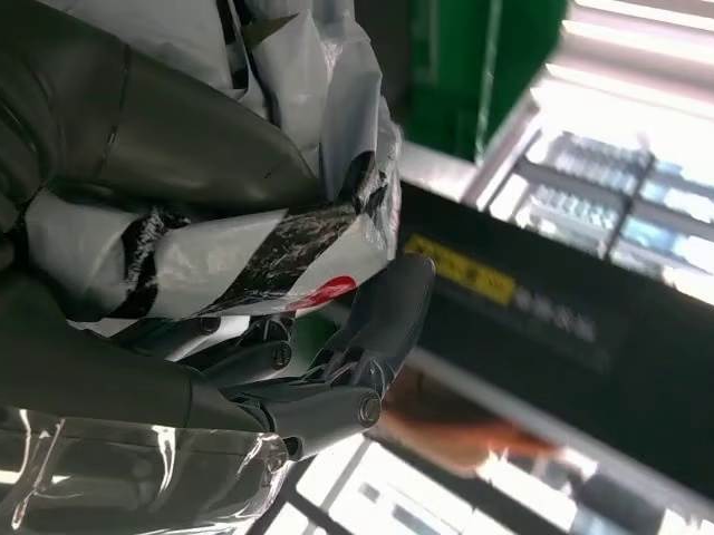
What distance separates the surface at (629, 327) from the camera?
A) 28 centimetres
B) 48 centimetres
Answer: A
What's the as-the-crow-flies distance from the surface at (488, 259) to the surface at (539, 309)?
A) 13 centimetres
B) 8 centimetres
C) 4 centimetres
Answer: C
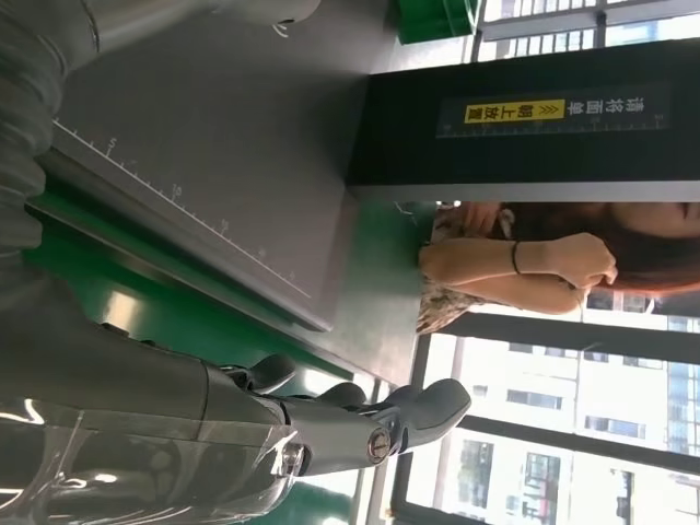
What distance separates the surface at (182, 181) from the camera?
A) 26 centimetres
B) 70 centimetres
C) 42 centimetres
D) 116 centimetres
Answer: A
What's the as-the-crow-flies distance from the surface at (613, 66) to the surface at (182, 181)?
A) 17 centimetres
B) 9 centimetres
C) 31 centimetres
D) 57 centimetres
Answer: C
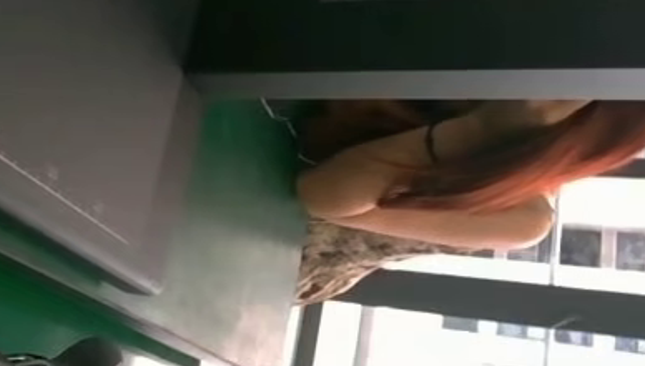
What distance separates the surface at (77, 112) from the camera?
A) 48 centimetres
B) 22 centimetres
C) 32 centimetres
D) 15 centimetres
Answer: C
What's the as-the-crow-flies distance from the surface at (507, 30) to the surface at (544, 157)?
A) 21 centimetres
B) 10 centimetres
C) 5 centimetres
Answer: A
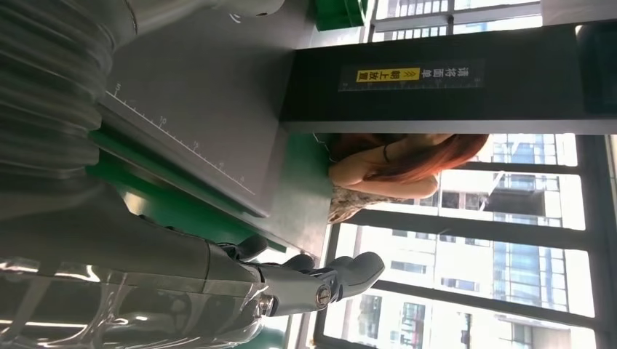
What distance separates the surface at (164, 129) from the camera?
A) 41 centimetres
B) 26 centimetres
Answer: B
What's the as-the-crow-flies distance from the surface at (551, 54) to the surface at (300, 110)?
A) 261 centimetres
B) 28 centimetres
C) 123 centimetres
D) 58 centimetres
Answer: B
